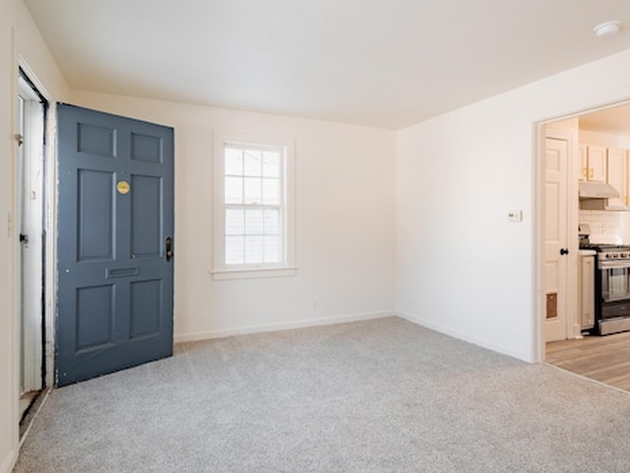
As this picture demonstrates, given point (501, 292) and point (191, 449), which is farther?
point (501, 292)

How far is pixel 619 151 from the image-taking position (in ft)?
17.4

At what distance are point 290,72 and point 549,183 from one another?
291cm

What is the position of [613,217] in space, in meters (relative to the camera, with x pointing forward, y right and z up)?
(5.61, 4.18, 0.27)

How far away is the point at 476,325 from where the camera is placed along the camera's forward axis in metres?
4.15

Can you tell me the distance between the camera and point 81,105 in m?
3.93

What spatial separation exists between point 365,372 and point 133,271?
84.3 inches

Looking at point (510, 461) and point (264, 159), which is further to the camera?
point (264, 159)

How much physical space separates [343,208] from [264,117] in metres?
1.43

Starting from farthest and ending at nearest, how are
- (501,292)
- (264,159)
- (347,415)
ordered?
(264,159), (501,292), (347,415)

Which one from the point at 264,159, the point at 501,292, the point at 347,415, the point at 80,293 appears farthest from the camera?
the point at 264,159

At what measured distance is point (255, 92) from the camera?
12.7 ft

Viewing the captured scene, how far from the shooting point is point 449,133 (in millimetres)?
4471

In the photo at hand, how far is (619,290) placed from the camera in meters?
4.65

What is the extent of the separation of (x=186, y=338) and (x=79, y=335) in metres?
1.20

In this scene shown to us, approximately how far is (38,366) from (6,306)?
1309 millimetres

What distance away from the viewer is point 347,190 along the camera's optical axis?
16.7ft

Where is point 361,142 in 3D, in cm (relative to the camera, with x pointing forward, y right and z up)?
(516, 59, 119)

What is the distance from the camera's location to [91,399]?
9.57 feet

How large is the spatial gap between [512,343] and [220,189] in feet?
10.8

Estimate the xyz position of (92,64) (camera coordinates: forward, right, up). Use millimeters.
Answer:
(3243, -1746, 1358)

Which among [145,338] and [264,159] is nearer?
[145,338]

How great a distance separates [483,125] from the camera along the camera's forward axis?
4.02 metres
